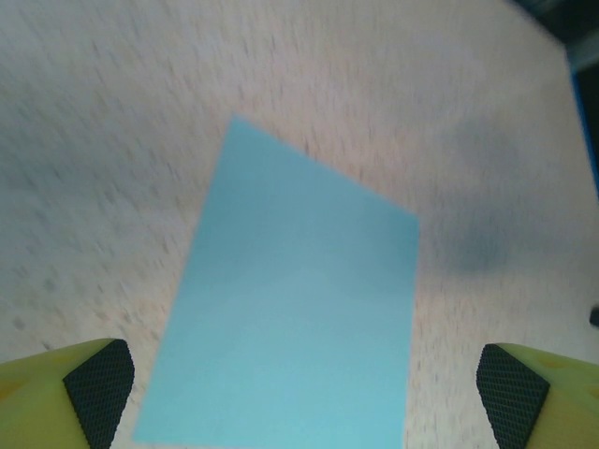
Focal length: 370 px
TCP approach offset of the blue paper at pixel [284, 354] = 3.7 inches
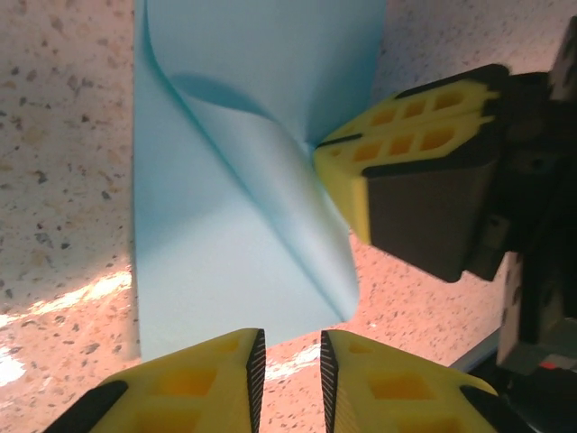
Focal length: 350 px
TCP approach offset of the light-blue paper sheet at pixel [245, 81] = 2.5 inches
